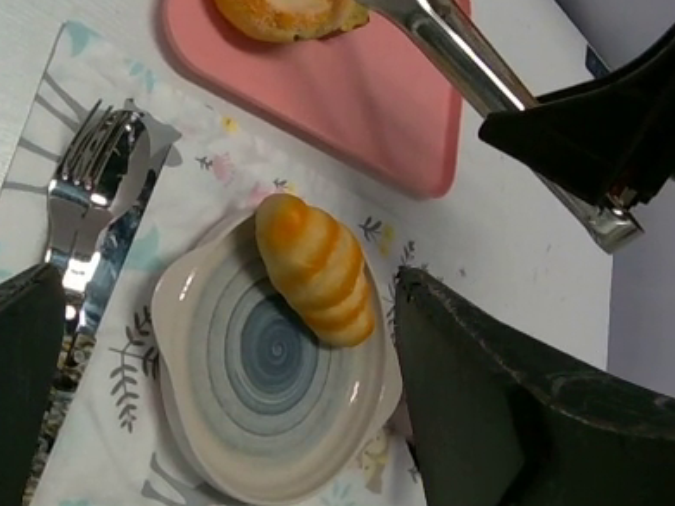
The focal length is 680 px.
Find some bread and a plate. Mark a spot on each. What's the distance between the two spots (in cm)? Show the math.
Bread: pixel (311, 253), depth ≈ 40.1 cm
Plate: pixel (270, 408), depth ≈ 42.7 cm
Difference in the image plane ≈ 10.3 cm
Depth difference = 42.7 - 40.1 = 2.6 cm
Distance = sqrt(difference in the image plane^2 + depth difference^2) = sqrt(10.3^2 + 2.6^2) = 10.6 cm
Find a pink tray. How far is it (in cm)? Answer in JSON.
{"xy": [361, 95], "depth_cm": 52.7}
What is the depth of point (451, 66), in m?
0.398
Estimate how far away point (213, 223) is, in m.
0.417
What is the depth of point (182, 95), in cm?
41.3
